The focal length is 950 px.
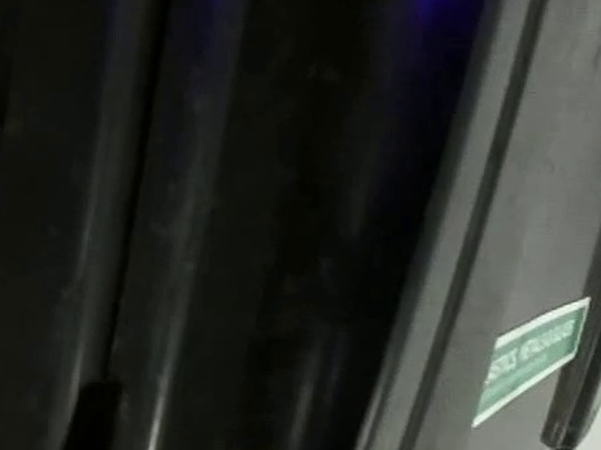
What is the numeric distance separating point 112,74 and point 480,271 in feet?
0.300

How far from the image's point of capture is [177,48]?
7.33 inches

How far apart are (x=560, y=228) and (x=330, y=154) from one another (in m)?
0.203

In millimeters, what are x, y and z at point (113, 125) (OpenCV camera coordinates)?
(-37, -20, 188)

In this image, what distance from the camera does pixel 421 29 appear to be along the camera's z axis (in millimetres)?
196

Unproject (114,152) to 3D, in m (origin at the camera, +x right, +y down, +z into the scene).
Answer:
(-0.037, -0.014, 0.189)

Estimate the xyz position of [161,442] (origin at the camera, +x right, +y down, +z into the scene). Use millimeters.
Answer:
(-30, 47, 199)

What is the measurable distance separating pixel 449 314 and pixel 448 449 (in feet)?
0.171

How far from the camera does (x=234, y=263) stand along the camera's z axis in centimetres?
20.3

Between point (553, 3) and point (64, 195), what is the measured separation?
108 mm

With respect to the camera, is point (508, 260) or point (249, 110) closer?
point (249, 110)

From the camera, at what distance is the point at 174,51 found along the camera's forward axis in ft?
0.611

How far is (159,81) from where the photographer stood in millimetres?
189

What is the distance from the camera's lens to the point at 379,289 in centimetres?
20.3

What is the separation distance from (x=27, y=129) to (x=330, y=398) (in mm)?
87

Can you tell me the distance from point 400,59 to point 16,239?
0.088m

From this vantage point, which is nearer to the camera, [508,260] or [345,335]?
[345,335]

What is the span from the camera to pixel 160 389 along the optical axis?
19.6 centimetres

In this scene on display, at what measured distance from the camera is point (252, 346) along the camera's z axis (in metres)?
0.215

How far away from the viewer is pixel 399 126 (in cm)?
20.0
